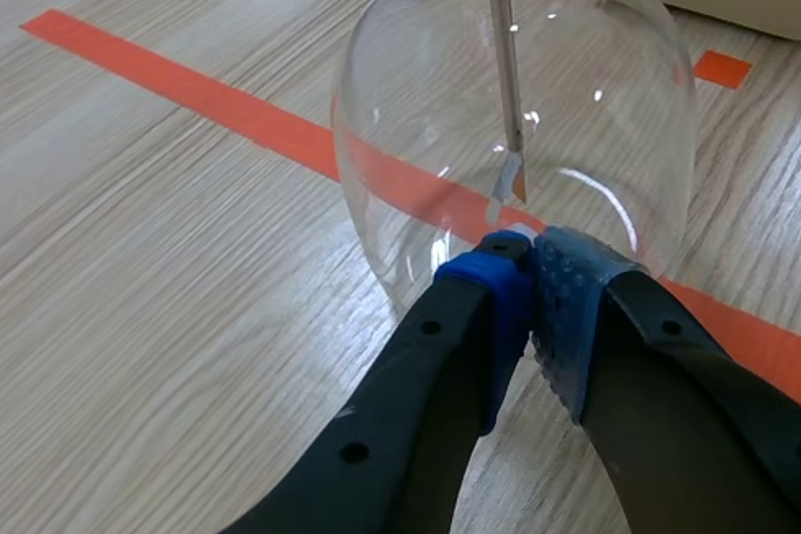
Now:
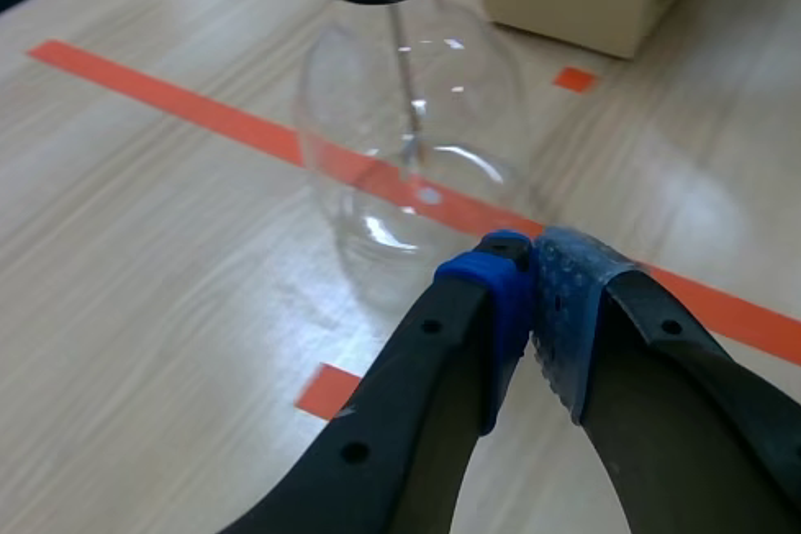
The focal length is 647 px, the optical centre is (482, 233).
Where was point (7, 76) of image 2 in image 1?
out of view
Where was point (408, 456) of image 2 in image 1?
on the gripper
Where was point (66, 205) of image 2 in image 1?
[39, 231]
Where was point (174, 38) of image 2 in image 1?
[196, 8]
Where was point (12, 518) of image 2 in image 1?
out of view
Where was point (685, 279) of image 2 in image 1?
out of view
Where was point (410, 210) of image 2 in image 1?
hidden
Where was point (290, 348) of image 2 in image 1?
hidden
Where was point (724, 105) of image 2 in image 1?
out of view
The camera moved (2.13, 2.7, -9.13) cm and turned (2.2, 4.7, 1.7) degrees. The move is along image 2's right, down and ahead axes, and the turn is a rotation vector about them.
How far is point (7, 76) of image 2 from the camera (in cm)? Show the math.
Match in image 1: out of view, so can't triangulate
Estimated depth ~ 39.0 cm
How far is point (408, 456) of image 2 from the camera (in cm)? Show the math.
Match in image 1: it moves with the camera, so can't triangulate
Estimated depth ~ 6.8 cm
